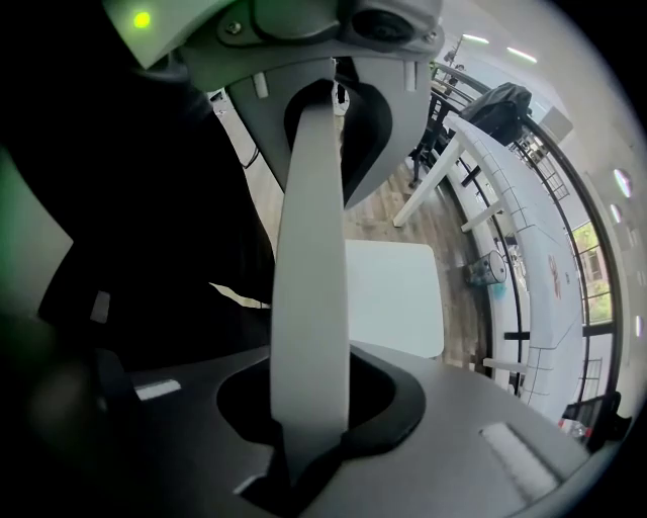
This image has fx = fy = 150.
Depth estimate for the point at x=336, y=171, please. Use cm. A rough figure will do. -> 6 cm
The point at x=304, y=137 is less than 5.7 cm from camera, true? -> no
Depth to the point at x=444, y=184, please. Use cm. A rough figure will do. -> 119 cm
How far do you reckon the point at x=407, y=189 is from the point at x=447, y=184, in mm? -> 576 mm
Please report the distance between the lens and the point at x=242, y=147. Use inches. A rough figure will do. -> 47 in
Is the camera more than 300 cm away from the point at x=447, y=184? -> no
